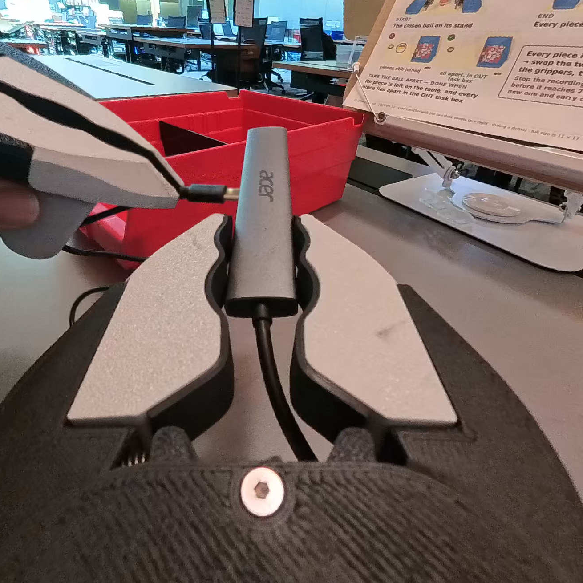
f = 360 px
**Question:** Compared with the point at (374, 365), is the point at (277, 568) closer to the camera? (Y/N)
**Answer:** Y.

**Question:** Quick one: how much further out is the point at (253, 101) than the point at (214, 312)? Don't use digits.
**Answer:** Three hundred eighty-two millimetres.

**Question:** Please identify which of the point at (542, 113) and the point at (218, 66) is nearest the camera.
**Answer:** The point at (542, 113).

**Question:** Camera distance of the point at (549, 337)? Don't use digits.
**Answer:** Two hundred seventy-eight millimetres.

